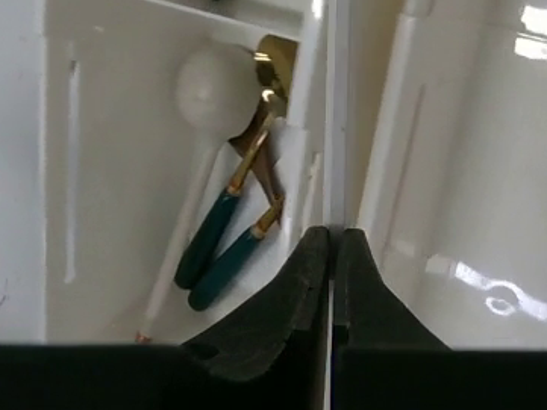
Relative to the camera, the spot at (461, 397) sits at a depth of 0.031 m.
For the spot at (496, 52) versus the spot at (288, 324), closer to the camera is the spot at (288, 324).
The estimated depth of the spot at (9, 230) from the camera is 0.513 m.
